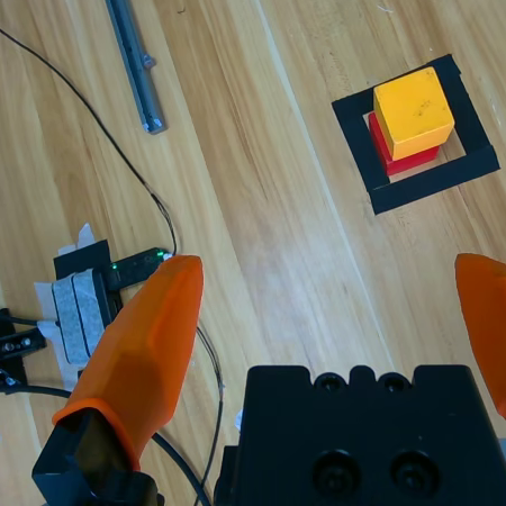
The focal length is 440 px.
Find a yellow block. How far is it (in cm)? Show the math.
Location: (414, 113)
Endpoints: (400, 78), (426, 149)
Size in the image = √((426 - 400)² + (149 - 78)²) = 76 px
Real size ≈ 4.9 cm
Depth = focal length · real size / size in the image = 440 · 4.9 / 76 = 28.4 cm
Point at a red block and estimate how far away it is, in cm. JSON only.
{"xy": [426, 156], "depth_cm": 32.8}
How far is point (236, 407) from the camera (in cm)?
35.7
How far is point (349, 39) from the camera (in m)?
0.368
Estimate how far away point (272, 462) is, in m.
0.065
